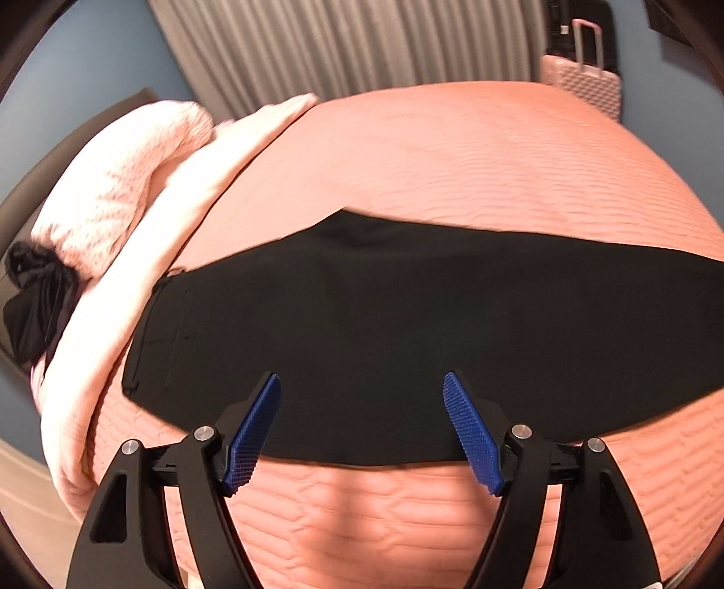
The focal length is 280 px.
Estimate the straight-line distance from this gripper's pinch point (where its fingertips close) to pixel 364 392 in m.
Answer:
0.077

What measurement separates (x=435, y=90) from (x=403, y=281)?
2.932ft

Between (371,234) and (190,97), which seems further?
(190,97)

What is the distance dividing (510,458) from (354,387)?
152 millimetres

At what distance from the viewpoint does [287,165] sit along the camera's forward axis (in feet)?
1.730

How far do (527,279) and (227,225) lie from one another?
0.453 metres

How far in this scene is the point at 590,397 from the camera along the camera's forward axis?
5.81 inches

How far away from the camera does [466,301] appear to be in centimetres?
22.6

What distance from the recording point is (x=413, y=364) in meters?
0.205

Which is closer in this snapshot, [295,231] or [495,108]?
[295,231]

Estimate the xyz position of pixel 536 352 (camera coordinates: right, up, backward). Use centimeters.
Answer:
(13.3, -3.7, -18.2)

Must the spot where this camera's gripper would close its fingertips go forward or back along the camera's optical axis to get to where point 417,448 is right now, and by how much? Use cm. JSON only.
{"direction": "forward", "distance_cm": 3.6}

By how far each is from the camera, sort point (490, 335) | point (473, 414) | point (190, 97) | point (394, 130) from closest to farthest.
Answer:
1. point (473, 414)
2. point (490, 335)
3. point (394, 130)
4. point (190, 97)

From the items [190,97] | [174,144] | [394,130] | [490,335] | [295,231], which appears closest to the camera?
[490,335]

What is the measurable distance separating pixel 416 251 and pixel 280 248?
15.9cm

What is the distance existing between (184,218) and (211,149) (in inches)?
18.70

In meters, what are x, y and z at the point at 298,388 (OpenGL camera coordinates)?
(-0.052, -0.068, -0.215)

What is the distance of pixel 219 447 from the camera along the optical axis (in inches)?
2.65

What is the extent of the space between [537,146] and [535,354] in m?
0.408

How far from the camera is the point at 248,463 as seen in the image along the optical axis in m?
0.072

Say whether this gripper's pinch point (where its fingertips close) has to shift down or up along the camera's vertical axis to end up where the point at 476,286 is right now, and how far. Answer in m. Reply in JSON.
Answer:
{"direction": "up", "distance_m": 0.051}

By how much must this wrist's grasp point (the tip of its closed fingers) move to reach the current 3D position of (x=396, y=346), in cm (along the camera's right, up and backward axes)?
(2.6, 0.1, -8.7)

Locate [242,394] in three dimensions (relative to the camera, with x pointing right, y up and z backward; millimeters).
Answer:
(-103, -77, -215)

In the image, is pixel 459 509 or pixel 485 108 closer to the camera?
pixel 459 509

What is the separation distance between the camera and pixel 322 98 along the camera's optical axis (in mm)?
1300

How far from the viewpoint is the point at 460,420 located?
9.2 centimetres

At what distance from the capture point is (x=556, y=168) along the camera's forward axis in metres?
0.316
